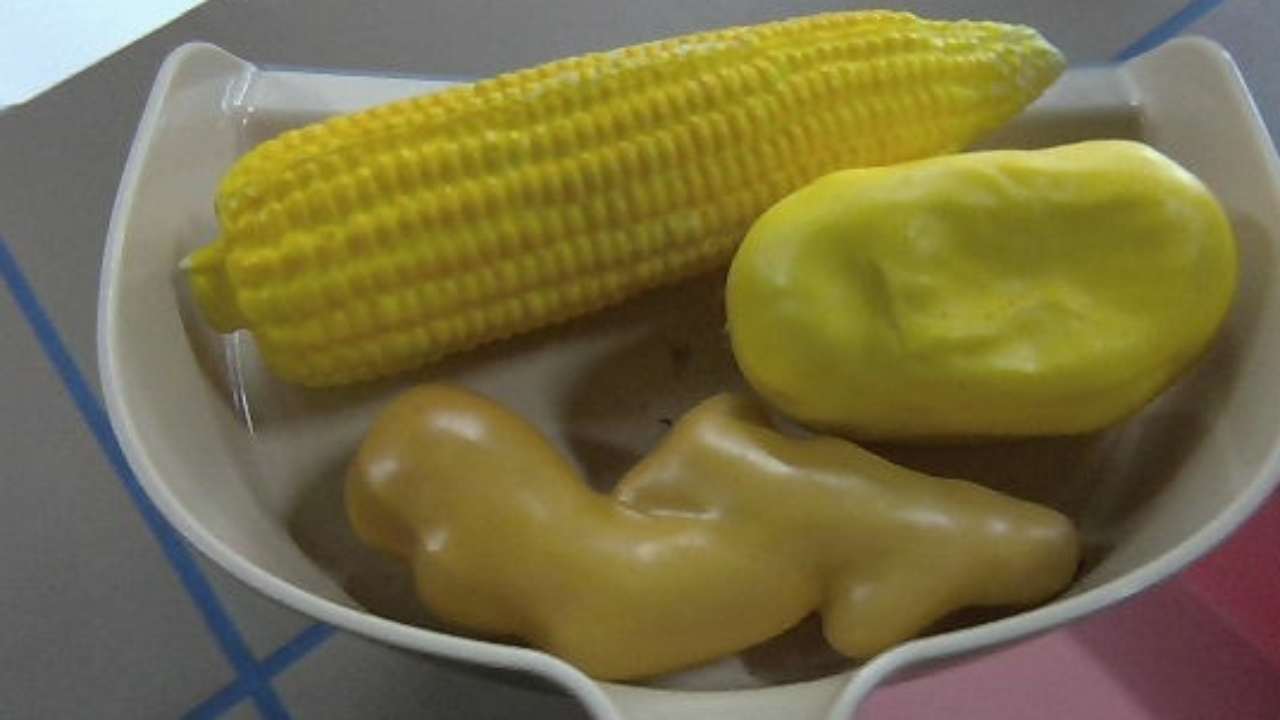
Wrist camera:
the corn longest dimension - 178 millimeters
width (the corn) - 45 millimeters
